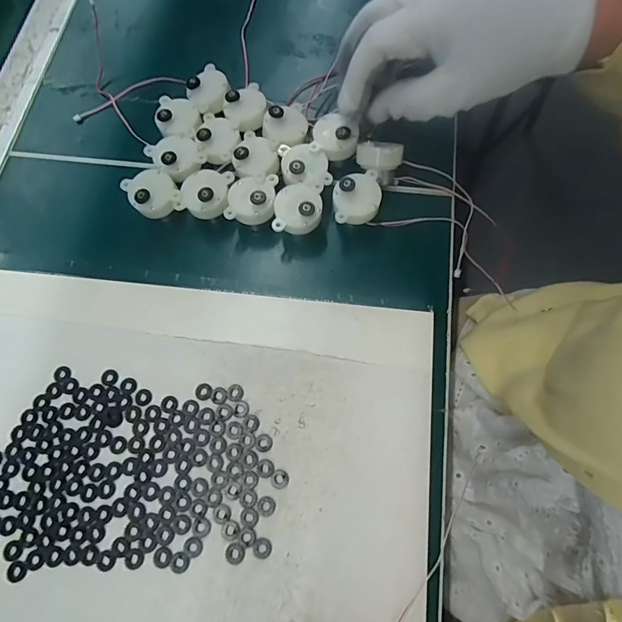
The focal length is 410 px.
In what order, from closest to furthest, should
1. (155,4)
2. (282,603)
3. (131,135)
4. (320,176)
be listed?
(282,603) < (320,176) < (131,135) < (155,4)

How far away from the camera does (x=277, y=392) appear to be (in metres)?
0.26

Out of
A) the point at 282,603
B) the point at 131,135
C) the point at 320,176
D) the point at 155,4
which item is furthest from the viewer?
the point at 155,4

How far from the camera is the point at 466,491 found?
1.125 ft

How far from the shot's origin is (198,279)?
0.29 metres

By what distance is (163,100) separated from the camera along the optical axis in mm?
306

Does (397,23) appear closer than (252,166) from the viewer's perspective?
Yes

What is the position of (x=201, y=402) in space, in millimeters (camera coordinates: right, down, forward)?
(-69, 58, 259)

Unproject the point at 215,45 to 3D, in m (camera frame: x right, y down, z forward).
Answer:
(-0.083, -0.229, 0.356)

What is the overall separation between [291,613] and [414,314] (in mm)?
186

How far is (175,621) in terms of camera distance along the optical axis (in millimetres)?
224

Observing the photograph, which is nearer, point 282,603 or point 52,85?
point 282,603

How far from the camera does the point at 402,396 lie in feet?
0.84

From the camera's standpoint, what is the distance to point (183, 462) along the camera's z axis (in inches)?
9.81

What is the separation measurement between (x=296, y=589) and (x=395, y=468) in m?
0.08

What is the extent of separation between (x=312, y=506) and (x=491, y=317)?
0.25 m

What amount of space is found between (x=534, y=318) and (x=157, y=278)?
0.33 metres

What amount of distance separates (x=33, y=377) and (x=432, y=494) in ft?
0.86

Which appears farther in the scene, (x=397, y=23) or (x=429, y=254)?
(x=429, y=254)

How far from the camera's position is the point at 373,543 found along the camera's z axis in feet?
0.75

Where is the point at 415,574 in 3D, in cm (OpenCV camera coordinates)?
(5.7, 14.3, 22.3)

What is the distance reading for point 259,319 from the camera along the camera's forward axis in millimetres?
277

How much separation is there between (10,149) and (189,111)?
0.15m
